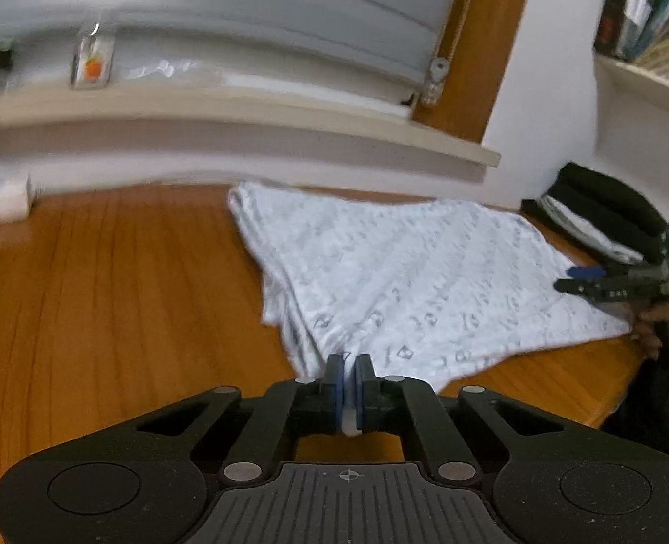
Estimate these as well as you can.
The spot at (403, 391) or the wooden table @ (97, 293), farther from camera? The wooden table @ (97, 293).
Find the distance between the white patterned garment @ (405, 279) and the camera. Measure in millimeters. ~301mm.
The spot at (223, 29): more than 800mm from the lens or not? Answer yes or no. No.
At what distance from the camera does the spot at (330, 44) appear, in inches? ~17in.
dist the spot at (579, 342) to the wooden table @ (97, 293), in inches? ~16in.
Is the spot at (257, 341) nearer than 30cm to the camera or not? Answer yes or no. Yes.
